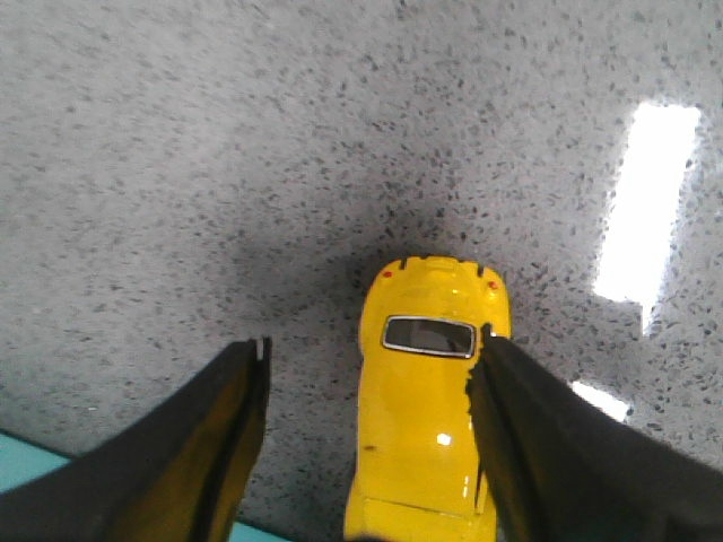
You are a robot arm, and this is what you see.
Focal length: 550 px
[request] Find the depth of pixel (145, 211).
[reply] Maybe 220 millimetres.
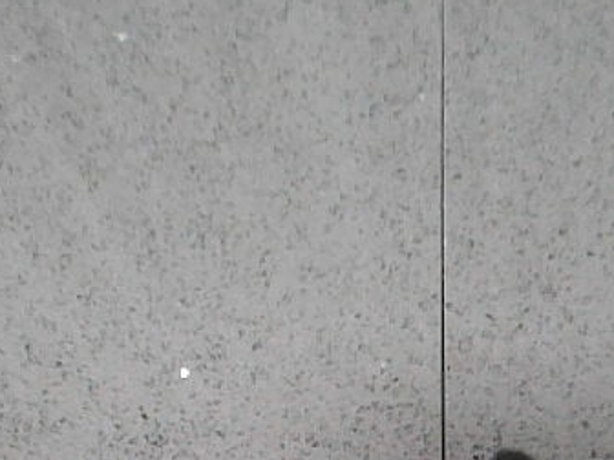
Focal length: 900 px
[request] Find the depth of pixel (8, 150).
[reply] Maybe 422 millimetres.
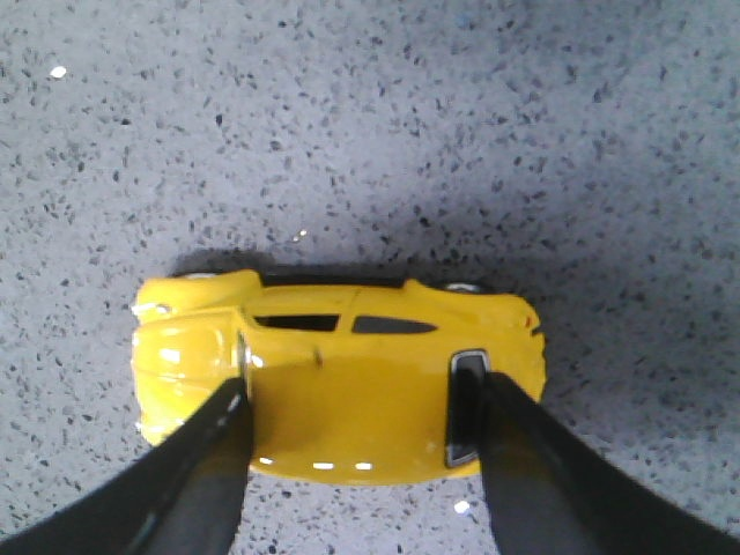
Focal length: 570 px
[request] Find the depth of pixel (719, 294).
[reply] Maybe 144 millimetres.
